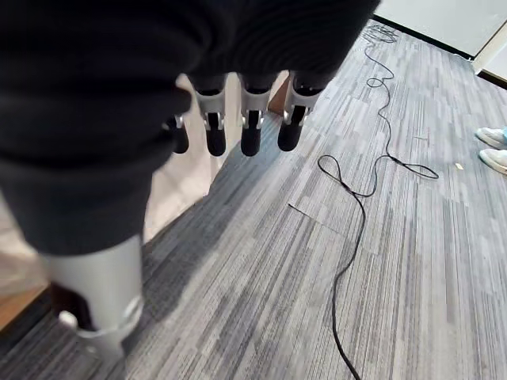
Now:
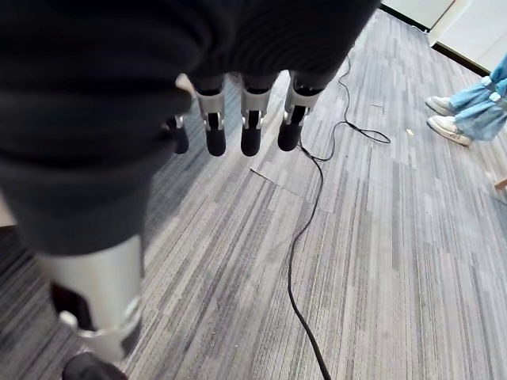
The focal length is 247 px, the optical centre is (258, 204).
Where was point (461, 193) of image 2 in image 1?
out of view
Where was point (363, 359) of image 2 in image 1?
out of view
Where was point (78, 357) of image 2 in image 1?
out of view
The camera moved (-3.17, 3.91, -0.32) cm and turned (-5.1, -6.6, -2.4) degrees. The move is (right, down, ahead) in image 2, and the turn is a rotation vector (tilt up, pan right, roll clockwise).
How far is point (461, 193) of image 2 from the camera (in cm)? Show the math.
Same point in image 1: out of view, so can't triangulate
Estimated depth ≈ 6.0 cm
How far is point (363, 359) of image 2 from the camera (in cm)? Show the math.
Same point in image 1: out of view, so can't triangulate
Estimated depth ≈ 48.2 cm
